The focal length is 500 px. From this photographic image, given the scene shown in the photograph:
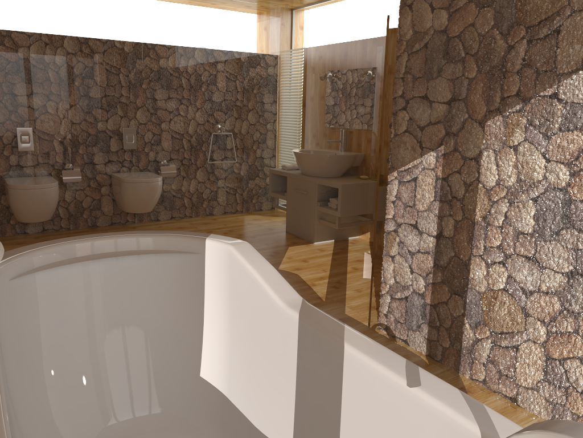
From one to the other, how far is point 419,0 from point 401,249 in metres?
1.14

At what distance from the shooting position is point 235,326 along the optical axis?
169 cm

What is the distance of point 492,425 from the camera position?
916mm

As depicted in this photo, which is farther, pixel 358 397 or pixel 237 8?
pixel 237 8

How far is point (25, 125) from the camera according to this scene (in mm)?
4299

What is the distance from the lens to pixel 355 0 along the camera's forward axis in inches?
182

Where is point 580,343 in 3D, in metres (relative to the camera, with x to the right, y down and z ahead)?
(1.01, 0.44, 1.77)

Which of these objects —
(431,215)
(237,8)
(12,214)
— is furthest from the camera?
(237,8)

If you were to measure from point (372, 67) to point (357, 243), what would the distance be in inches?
59.8

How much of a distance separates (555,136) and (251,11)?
4.13m

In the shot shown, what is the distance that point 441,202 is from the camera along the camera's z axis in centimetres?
223

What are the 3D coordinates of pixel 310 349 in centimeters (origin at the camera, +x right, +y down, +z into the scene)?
(5, 35, 134)

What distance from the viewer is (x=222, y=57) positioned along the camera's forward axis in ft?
16.9

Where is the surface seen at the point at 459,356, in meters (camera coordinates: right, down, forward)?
(0.74, 0.60, 2.23)

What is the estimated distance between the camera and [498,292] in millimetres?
2031

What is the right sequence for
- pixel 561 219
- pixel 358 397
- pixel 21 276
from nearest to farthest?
pixel 358 397 → pixel 21 276 → pixel 561 219

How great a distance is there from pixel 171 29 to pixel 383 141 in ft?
10.3

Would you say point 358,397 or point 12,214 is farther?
point 12,214

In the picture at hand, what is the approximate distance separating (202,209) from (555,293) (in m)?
4.01

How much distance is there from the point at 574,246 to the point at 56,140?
13.6 ft

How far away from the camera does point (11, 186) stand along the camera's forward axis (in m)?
3.96

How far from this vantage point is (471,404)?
3.23 ft

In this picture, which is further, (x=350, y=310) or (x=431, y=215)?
(x=350, y=310)
